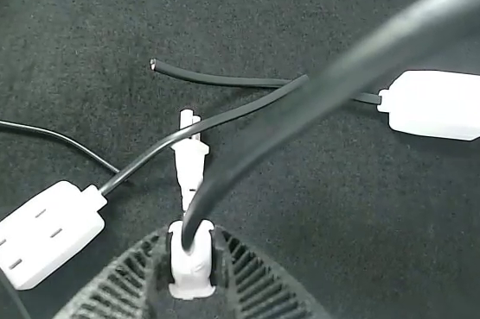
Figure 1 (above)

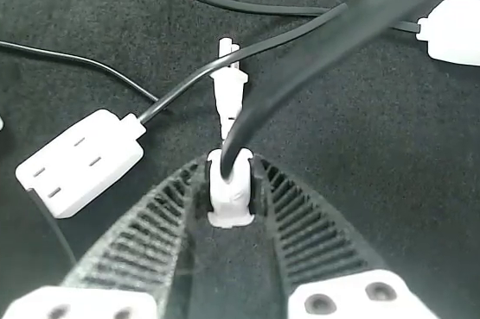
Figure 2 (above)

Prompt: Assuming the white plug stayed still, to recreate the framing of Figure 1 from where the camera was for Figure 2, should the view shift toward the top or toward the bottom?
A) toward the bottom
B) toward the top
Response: B) toward the top

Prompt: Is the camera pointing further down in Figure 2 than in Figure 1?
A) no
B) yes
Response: B) yes

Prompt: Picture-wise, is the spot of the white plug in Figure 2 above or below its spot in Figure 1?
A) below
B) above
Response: B) above

